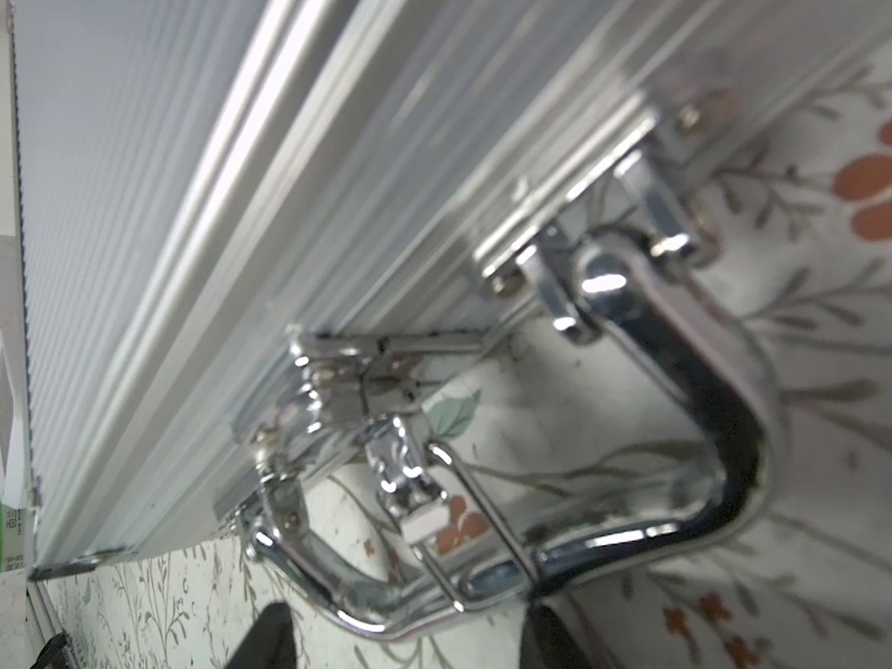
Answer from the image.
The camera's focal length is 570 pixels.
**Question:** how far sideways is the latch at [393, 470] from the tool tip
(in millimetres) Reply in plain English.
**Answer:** Should be 3 millimetres left.

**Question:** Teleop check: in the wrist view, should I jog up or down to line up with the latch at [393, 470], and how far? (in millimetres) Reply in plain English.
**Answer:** You need 24 millimetres up.

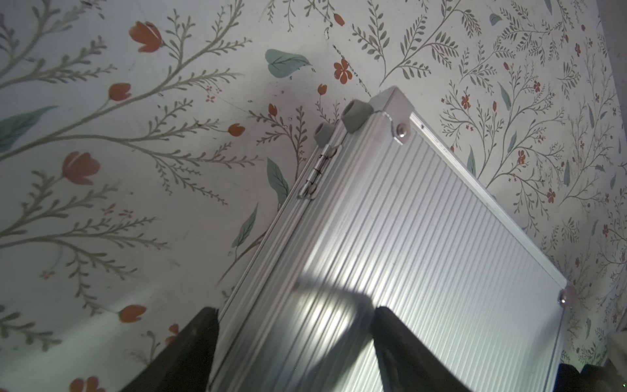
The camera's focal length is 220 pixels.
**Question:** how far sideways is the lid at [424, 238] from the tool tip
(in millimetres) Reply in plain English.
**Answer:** Should be 60 millimetres right.

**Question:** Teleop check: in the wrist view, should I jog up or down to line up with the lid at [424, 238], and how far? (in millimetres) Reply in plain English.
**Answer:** You need 22 millimetres up.

